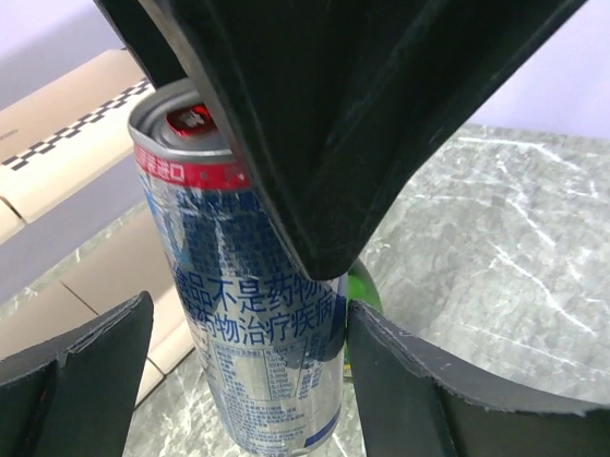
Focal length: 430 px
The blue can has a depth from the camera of 11.1 cm.
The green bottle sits 17.4 cm from the gripper's fingertips.
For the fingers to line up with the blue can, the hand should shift 0.7 cm to the right.
